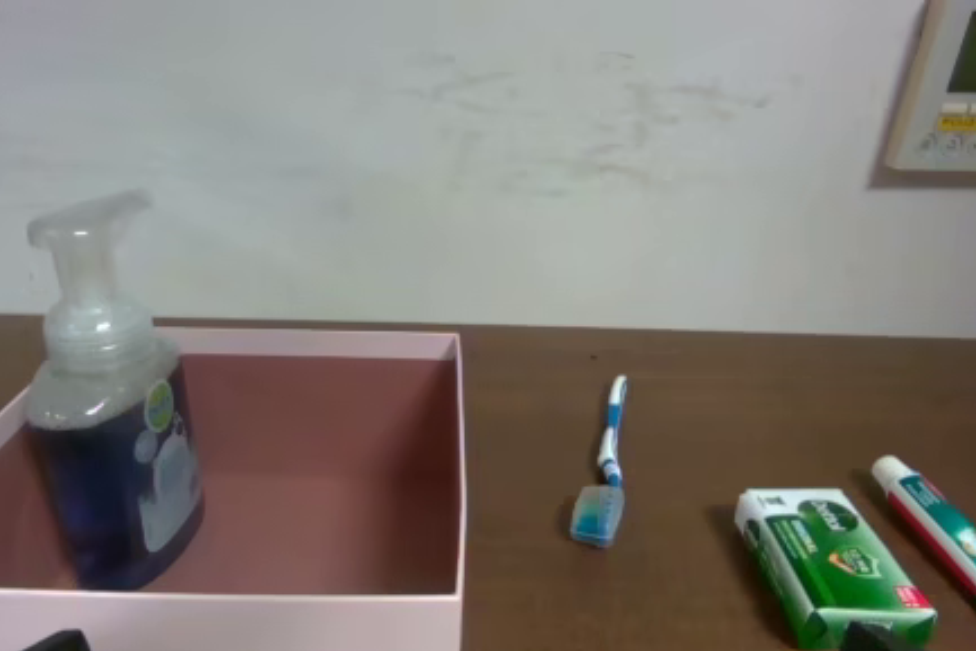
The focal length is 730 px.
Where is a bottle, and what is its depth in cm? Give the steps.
Position in the image: (107, 406)
Opposite edges: (27, 411), (184, 379)
Apparent size = √((184 − 27)² + (411 − 379)²) = 160 px
Physical size ≈ 6.5 cm
Depth = focal length × physical size / apparent size = 730 × 6.5 / 160 = 29.7 cm
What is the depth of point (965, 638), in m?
0.325
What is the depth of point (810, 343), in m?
0.612
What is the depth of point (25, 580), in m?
0.315
